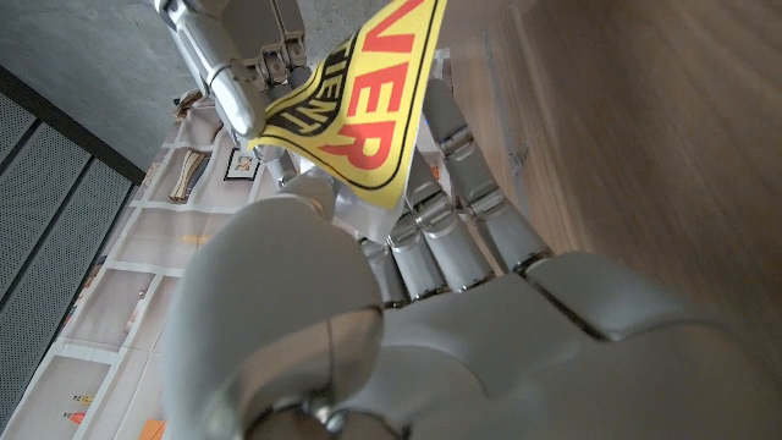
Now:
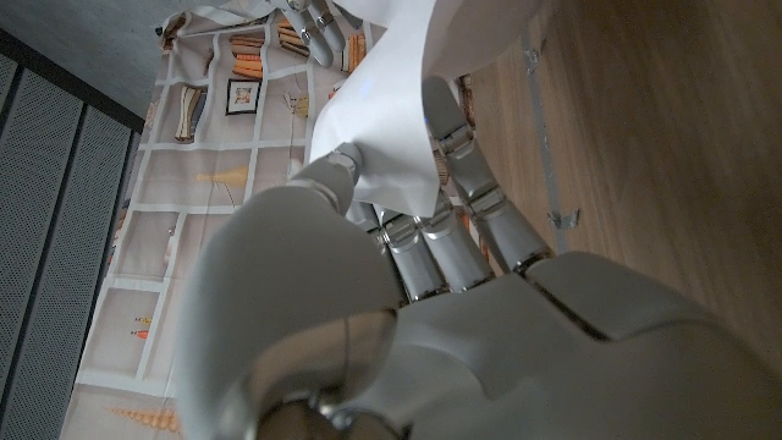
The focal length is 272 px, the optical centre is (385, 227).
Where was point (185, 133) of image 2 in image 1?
[180, 194]
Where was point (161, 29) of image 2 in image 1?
[179, 100]
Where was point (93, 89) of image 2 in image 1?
[104, 144]
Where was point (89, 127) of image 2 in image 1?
[90, 178]
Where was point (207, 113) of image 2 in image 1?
[205, 176]
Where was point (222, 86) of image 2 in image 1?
[226, 153]
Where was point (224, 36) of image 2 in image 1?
hidden
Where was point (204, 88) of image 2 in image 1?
[208, 154]
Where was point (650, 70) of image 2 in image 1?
[635, 198]
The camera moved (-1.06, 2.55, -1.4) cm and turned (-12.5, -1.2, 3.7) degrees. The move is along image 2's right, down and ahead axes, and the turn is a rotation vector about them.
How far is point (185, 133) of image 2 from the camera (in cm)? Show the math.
In image 1: (180, 194)
Lens distortion: small, but non-square pixels can throw off triangulation
Estimated depth ≈ 71.1 cm
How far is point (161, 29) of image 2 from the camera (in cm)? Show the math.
In image 1: (179, 100)
Lens distortion: small, but non-square pixels can throw off triangulation
Estimated depth ≈ 84.1 cm
